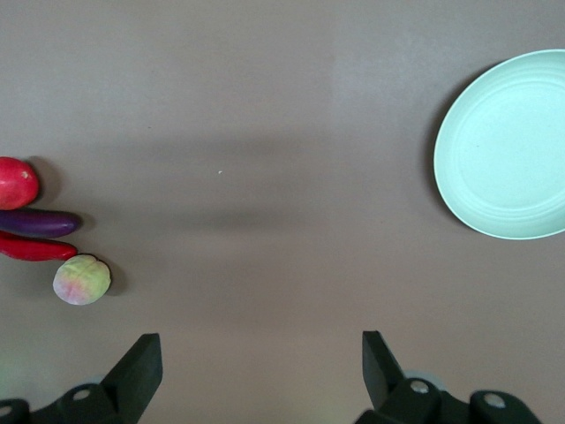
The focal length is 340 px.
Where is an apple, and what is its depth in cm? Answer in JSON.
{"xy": [16, 182], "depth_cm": 47.4}
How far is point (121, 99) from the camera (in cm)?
48.1
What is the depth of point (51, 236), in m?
0.534
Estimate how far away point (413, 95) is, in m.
0.429
